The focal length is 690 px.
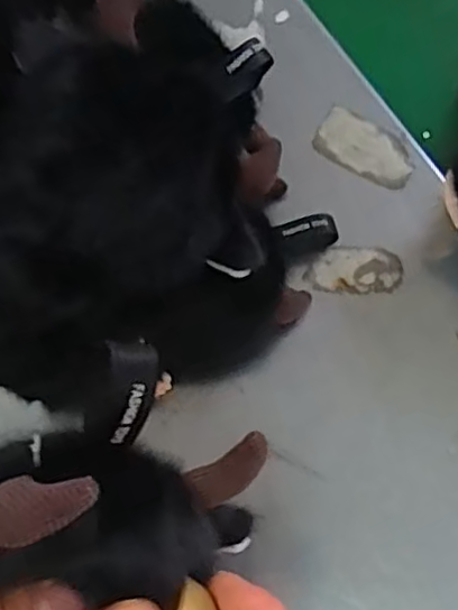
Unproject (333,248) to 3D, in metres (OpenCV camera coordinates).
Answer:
(0.049, -0.024, 0.318)

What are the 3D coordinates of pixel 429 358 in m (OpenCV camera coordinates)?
(0.088, 0.024, 0.295)

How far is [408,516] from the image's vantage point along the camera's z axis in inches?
10.76

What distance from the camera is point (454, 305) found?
304 millimetres

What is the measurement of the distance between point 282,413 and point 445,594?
102mm

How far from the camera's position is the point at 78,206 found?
239 millimetres

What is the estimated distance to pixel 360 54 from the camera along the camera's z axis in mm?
391

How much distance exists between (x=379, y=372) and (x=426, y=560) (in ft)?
0.269

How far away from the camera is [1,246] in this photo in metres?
0.234

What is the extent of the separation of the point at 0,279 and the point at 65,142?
0.048 meters

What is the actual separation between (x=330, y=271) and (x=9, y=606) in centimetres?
20.2

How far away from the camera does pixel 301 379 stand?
29.4 cm

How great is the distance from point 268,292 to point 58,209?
9.0 centimetres

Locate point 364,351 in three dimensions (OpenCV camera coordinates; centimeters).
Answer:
(6.0, 2.1, 29.7)

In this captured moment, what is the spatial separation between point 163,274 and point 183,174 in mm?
35

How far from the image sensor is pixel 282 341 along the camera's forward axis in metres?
0.303

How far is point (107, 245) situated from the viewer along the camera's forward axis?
23.9 cm

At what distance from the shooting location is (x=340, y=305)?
308 millimetres
